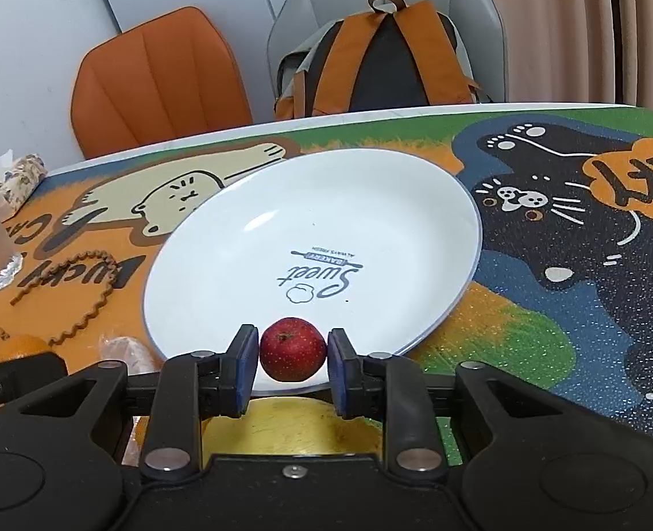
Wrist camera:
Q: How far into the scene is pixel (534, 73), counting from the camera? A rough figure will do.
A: That's 126 centimetres.
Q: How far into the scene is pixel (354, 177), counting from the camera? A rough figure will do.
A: That's 31 centimetres.
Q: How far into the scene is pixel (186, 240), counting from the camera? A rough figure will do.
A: That's 29 centimetres.
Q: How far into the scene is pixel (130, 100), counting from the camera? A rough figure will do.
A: That's 99 centimetres.
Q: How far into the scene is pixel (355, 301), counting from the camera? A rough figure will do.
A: That's 25 centimetres.
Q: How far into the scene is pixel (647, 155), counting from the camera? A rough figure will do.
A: That's 28 centimetres.
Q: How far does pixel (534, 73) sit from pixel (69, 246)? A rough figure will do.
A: About 147 centimetres, straight-line.
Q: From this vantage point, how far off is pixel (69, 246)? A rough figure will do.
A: Roughly 41 centimetres from the viewpoint.
